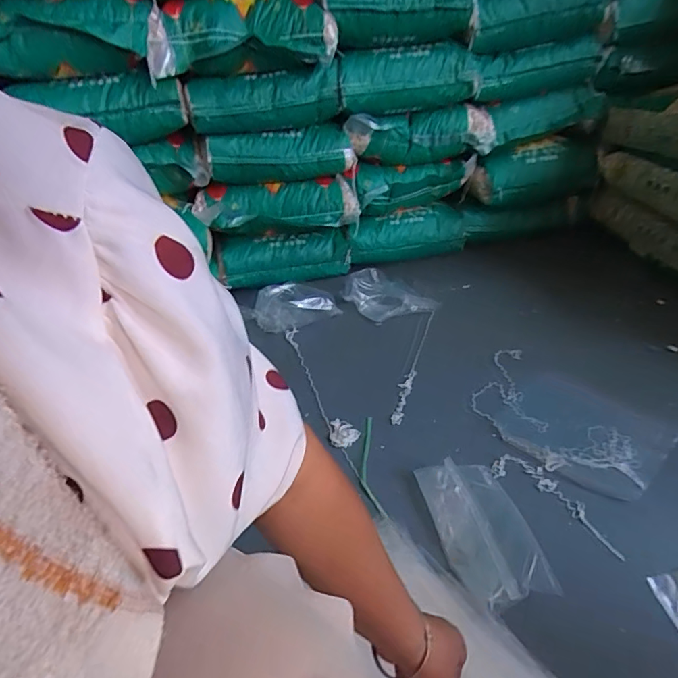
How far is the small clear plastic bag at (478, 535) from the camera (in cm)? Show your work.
Edges: (445, 458), (517, 601)
Physical size ≈ 23.7 cm
Size in pixels = √((517 - 445)² + (601 - 458)²) = 160 px
Focal length ≈ 470 px
Distance = focal length · physical size / size in pixels = 470 · 23.7 / 160 = 69.6 cm
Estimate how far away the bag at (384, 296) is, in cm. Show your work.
Edges: (353, 272), (431, 312)
Physical size ≈ 23.0 cm
Size in pixels = √((431 - 353)² + (312 - 272)²) = 88 px
Distance = focal length · physical size / size in pixels = 470 · 23.0 / 88 = 122.8 cm
